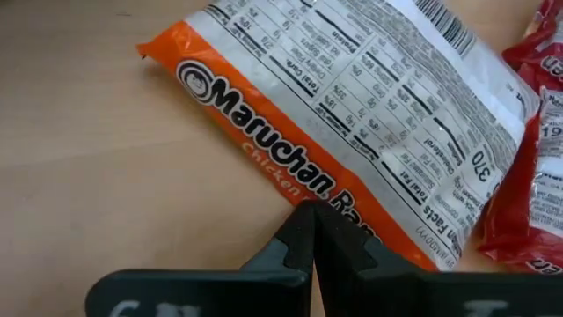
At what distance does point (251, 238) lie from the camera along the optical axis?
107mm

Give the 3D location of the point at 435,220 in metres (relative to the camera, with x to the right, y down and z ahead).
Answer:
(0.056, 0.022, 0.105)

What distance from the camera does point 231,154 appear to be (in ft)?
0.369

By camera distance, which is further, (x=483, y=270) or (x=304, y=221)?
(x=483, y=270)

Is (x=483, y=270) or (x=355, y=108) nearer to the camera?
(x=355, y=108)

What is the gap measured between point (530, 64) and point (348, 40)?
0.463 feet

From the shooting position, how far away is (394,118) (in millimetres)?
101

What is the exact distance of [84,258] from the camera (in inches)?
3.53

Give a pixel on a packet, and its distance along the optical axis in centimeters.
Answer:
(378, 97), 10.0 centimeters

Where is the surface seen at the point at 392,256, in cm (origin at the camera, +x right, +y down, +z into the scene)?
(2.4, 2.1, 6.4)

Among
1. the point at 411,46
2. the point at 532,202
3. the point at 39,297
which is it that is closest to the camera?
the point at 39,297

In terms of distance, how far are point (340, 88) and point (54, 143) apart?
9.9cm

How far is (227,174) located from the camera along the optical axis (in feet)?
0.361

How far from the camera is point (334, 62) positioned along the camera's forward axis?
9.9cm

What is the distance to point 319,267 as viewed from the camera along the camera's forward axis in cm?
8.9

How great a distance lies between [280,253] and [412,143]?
0.218ft

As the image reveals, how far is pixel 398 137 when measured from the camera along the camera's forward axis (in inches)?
4.01

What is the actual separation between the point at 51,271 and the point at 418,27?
14.9 cm
